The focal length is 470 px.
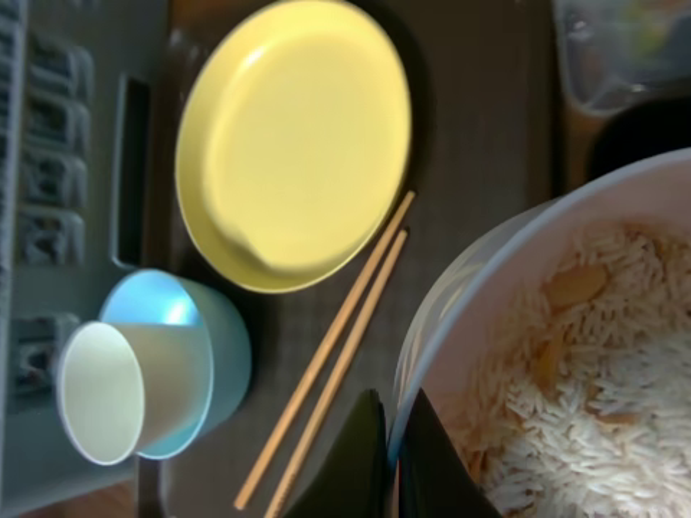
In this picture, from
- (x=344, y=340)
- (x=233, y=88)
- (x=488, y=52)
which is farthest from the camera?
(x=233, y=88)

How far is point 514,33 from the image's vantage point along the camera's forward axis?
239mm

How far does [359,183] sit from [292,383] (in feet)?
0.446

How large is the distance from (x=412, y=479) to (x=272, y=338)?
263 millimetres

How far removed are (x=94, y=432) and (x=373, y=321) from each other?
0.561 feet

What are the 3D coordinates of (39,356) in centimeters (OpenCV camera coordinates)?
(-20.3, 6.5, 32.6)

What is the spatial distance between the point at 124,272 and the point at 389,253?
8.53 inches

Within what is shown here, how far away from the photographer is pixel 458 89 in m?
0.255

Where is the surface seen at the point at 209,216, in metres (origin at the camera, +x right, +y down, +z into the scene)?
(-0.097, -0.031, 0.343)

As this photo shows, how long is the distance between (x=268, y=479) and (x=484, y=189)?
0.765 feet

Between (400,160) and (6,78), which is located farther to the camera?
(6,78)

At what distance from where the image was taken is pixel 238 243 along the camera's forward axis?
0.332m

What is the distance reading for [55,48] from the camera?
0.335 meters

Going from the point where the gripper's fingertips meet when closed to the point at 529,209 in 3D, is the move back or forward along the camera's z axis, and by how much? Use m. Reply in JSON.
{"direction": "forward", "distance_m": 0.137}

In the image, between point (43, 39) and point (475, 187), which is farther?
point (43, 39)

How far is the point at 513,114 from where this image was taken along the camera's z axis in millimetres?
238

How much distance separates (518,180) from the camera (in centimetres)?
23.5

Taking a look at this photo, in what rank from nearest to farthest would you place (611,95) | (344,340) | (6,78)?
(611,95) < (344,340) < (6,78)

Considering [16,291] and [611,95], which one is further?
[16,291]

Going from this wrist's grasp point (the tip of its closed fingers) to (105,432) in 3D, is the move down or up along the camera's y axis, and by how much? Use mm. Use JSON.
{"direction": "down", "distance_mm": 63}

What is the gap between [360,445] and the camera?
0.073 m

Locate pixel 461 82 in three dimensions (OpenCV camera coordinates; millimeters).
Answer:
(65, -98, 254)

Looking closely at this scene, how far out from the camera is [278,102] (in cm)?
32.1

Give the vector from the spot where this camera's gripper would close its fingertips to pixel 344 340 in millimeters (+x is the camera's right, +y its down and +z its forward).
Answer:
(-7, 15, 193)

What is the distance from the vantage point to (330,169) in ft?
0.966

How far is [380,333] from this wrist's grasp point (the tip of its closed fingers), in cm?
18.1

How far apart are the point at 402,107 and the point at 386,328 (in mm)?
127
